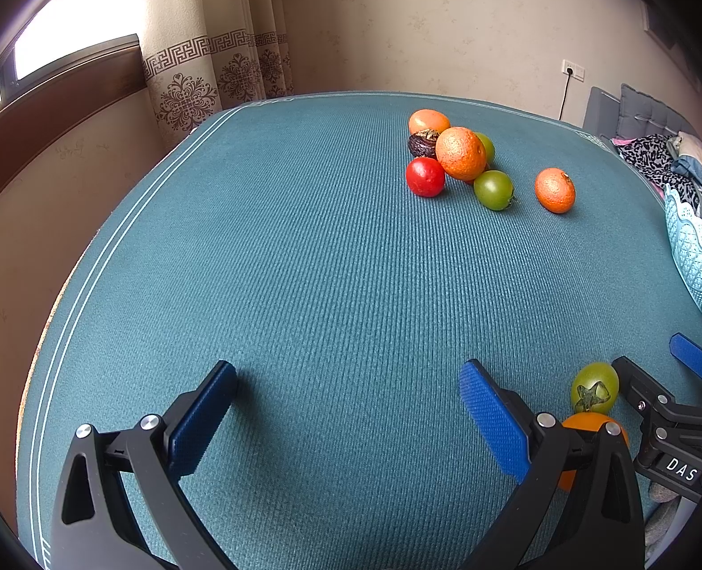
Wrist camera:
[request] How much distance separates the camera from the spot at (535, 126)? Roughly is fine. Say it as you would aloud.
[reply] thirty-two centimetres
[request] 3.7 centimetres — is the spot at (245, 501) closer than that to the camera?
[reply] no
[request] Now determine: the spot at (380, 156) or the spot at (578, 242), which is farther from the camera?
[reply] the spot at (380, 156)
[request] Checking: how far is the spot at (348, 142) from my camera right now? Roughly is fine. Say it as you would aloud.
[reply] twenty-four centimetres
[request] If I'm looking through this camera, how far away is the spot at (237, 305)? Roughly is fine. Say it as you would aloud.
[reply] thirteen centimetres
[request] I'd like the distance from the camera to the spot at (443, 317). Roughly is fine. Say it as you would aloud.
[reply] thirteen centimetres
